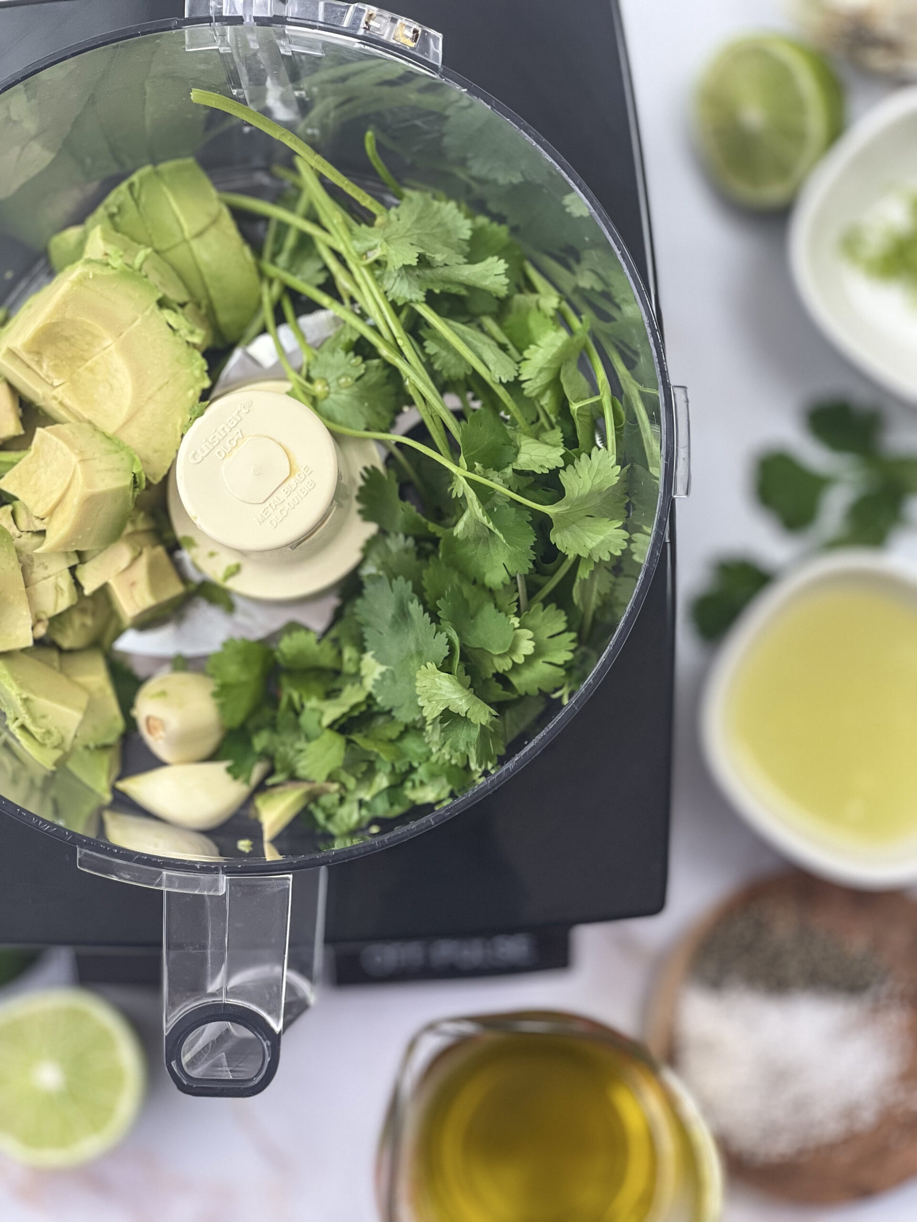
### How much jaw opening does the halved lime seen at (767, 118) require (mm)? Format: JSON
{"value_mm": 45}

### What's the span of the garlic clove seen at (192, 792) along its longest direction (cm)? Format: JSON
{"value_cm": 3.2}

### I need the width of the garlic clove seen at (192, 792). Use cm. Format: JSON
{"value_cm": 1.6}

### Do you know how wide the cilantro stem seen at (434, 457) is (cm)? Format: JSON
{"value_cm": 0.2}

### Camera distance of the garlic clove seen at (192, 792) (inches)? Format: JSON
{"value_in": 14.5}

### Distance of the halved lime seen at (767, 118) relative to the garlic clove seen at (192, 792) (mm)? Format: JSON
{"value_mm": 271}

